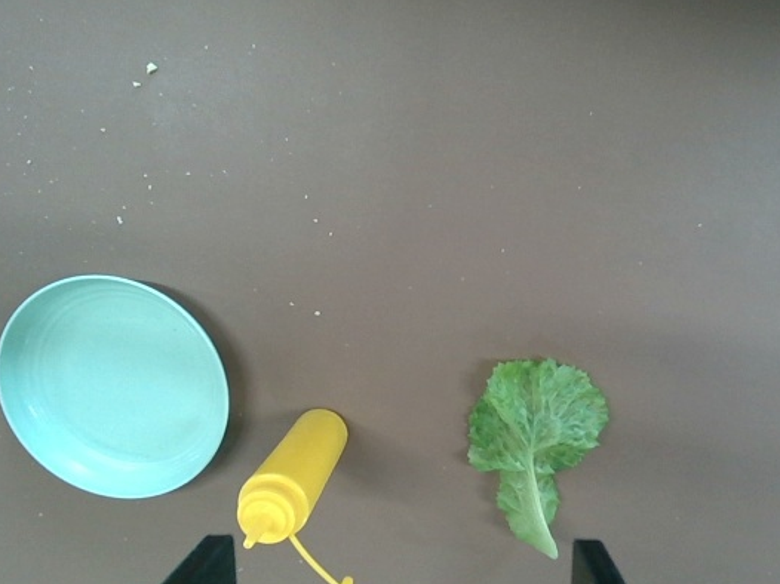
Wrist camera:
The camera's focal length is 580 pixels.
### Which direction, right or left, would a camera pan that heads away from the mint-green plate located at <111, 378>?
right

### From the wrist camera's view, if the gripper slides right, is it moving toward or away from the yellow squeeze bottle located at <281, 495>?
away from

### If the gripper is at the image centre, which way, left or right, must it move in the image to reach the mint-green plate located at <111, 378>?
left

